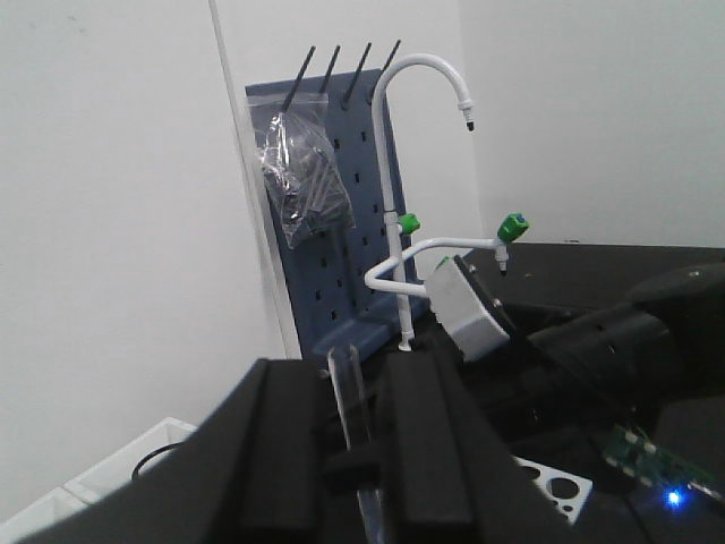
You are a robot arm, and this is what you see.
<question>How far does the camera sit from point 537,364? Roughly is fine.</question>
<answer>The camera is 0.33 m from point 537,364.</answer>
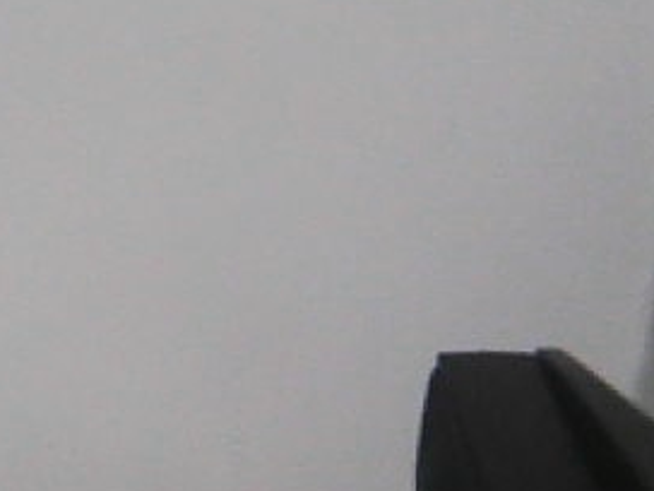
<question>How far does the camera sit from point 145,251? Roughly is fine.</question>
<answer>The camera is 0.73 m from point 145,251.</answer>
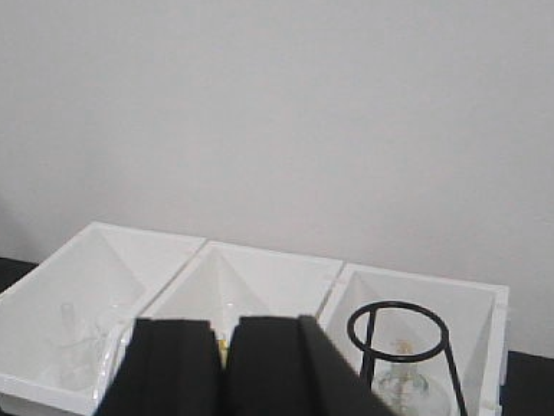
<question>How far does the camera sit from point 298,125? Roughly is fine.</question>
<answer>The camera is 0.76 m from point 298,125.</answer>
